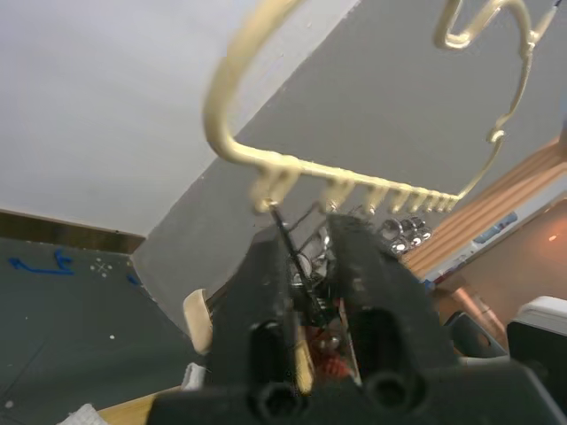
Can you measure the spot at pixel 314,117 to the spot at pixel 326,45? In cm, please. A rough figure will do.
19cm
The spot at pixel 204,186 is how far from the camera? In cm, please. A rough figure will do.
113cm
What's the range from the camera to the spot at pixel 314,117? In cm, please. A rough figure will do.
94cm
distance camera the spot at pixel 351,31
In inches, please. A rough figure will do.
36in
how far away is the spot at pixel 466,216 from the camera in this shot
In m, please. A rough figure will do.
0.46m
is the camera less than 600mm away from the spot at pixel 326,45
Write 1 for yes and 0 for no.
0
